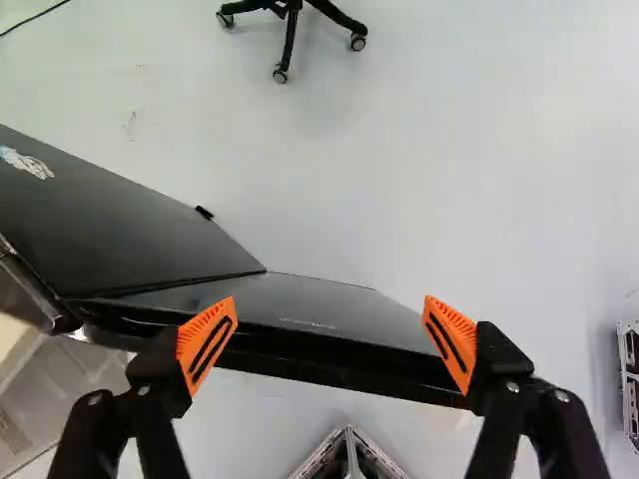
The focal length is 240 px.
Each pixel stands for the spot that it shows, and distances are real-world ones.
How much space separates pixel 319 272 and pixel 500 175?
0.914 m

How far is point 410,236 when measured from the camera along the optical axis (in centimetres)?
103.1

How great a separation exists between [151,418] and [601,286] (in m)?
1.594

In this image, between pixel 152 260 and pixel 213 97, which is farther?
pixel 213 97

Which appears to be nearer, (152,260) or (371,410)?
(152,260)

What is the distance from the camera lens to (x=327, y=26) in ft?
3.580

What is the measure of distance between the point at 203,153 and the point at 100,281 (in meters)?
0.961

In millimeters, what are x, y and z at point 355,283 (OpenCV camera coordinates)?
(117, 145, 1015)

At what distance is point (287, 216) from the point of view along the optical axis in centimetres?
102.9

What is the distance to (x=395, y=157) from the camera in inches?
41.48

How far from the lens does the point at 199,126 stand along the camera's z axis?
1.048m

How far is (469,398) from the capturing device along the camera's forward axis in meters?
0.119

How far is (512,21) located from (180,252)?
175.7 centimetres

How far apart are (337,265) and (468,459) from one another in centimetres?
95.8

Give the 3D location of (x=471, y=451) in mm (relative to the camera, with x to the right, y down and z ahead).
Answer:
(589, 830, 957)

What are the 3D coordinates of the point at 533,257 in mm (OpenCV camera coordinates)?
(897, 36, 1030)

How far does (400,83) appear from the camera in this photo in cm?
107.8

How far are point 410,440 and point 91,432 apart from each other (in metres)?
1.210

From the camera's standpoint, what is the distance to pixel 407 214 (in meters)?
1.037

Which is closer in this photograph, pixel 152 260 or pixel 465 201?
pixel 152 260

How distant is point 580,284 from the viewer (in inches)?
40.34
